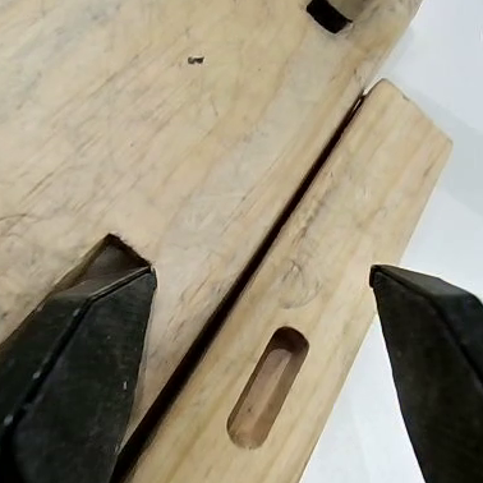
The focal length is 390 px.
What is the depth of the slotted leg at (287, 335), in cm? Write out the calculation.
True span ≈ 3.6 cm
Endpoints: (235, 303), (346, 372)
Span in the image = sqrt((346 - 235)^2 + (372 - 303)^2) = 131 px
Depth = focal length * true span / span in the image = 390 * 3.6 / 131 = 10.7 cm
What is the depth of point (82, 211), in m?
0.095
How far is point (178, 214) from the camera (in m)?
0.103
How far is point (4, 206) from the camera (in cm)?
9.0
